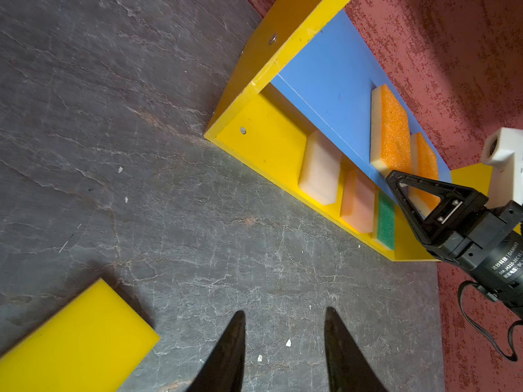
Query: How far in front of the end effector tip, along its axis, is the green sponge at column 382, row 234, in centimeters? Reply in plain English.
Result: Measured along the approach axis, the fingertips are short of the green sponge at column 382, row 234 by 33.1 cm.
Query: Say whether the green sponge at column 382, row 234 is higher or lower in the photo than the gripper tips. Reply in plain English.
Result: In the photo, the green sponge at column 382, row 234 appears higher than the gripper tips.
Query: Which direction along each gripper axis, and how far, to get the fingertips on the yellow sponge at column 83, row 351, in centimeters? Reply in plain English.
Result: The hand-frame displacement from the fingertips to the yellow sponge at column 83, row 351 is 14.9 cm to the left, 8.4 cm down and 3.8 cm forward.
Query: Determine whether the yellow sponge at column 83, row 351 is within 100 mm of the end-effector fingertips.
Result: Nope.
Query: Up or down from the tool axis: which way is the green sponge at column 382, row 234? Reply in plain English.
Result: To aim directly at the green sponge at column 382, row 234, the end effector must shift, in its own frame, down.
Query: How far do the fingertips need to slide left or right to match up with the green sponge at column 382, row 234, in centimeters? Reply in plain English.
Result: Centering the tool tip on the green sponge at column 382, row 234 calls for a sideways translation of 21.7 cm to the right.
